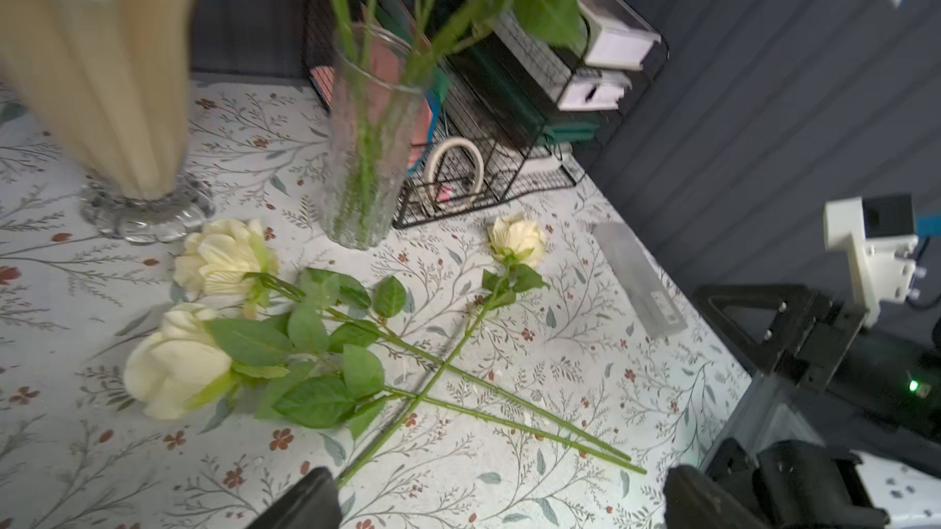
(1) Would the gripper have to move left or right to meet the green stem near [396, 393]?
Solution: Left.
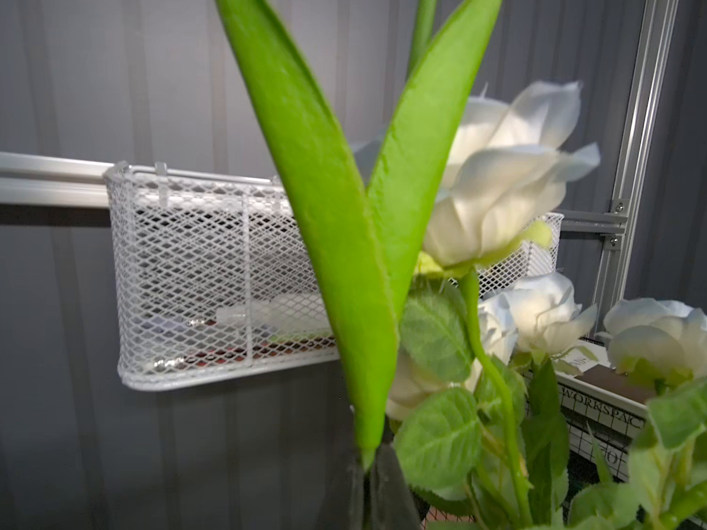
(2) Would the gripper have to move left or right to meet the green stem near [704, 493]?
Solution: Right.
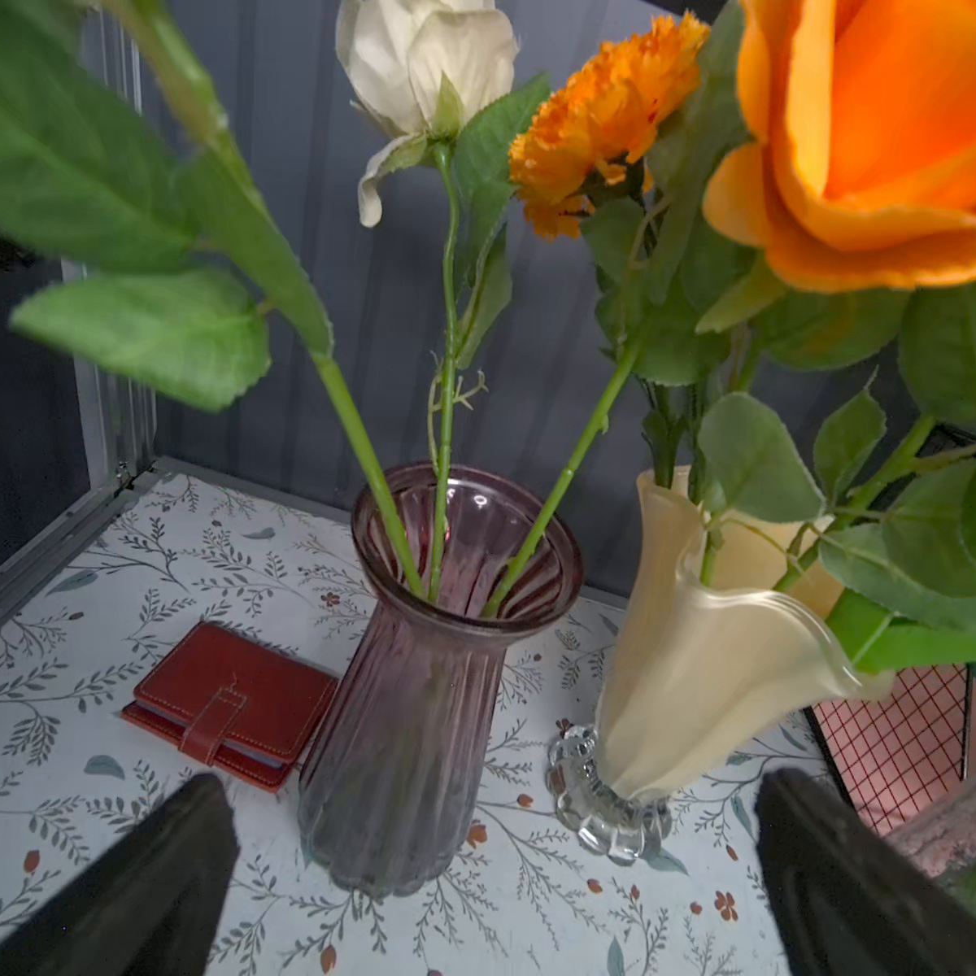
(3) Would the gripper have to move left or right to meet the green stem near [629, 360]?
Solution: Right.
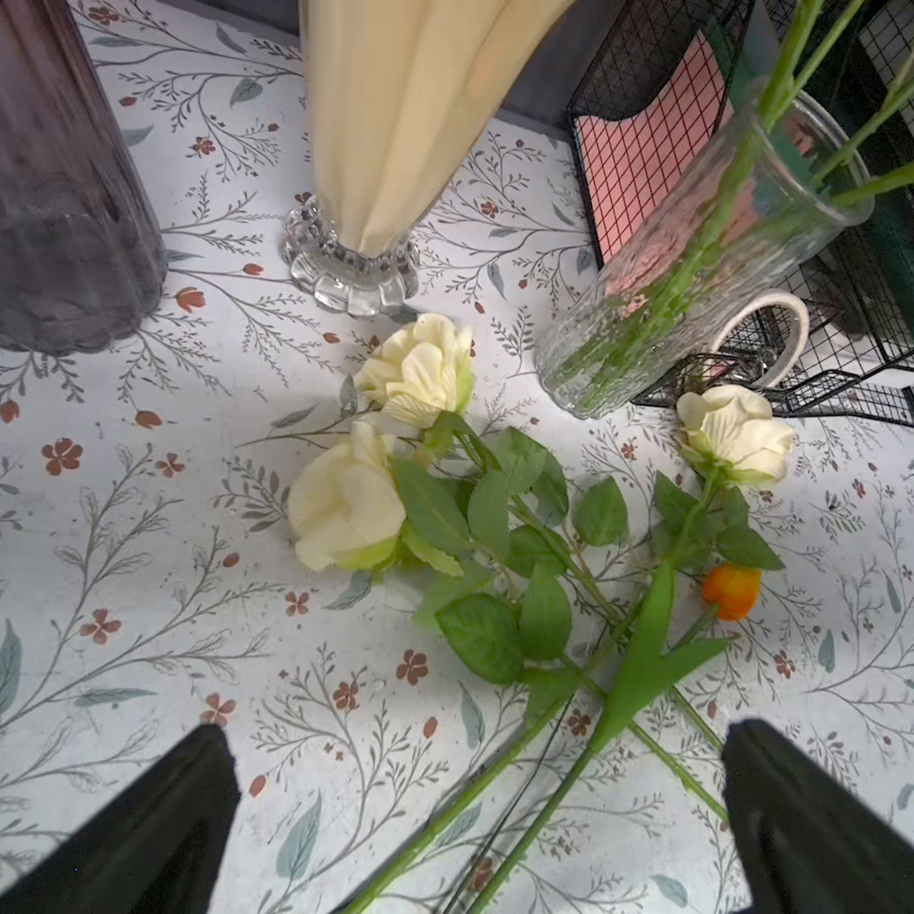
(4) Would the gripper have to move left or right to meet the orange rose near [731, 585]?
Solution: Right.
